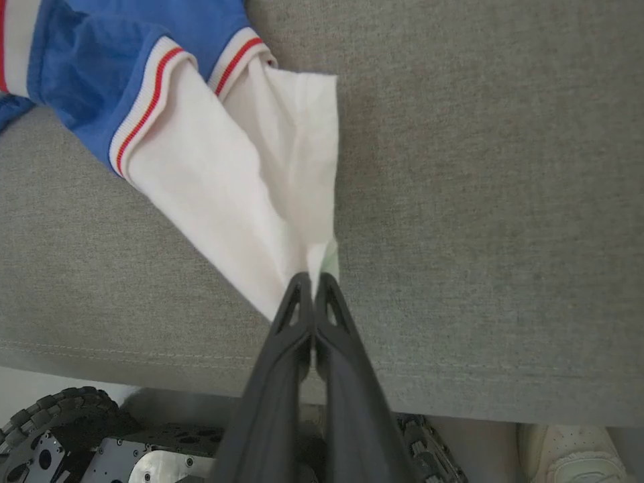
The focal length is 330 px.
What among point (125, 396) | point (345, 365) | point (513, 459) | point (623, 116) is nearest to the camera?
point (345, 365)

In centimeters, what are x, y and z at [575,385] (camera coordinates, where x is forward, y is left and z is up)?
(13.2, -10.3, -5.8)

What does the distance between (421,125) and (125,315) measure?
18.9cm

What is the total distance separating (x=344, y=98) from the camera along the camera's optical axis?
0.499 ft

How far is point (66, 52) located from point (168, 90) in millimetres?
71

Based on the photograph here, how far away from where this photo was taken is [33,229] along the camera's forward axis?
0.201m

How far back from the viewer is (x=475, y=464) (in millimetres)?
418

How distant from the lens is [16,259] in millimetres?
206

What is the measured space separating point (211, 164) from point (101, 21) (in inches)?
3.41

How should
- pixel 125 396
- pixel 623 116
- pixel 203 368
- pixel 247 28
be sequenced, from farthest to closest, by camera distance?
pixel 125 396 > pixel 203 368 > pixel 247 28 > pixel 623 116

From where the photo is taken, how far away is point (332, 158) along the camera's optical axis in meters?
0.129

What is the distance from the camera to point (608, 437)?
1.184 feet

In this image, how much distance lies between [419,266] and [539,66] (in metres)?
0.095

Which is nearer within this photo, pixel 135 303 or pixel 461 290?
pixel 461 290

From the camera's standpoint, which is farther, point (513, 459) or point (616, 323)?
point (513, 459)

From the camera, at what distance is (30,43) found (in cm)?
15.5

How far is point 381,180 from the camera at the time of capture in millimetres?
145

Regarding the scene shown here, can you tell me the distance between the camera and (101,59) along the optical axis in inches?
5.76

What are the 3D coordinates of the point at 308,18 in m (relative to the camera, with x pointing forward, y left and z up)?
(0.161, 0.007, 0.111)

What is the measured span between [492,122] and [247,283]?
117 mm

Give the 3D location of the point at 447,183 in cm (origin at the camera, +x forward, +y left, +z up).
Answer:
(13.8, -5.2, 2.4)

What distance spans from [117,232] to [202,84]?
103 mm

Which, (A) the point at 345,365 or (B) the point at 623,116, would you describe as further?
(B) the point at 623,116
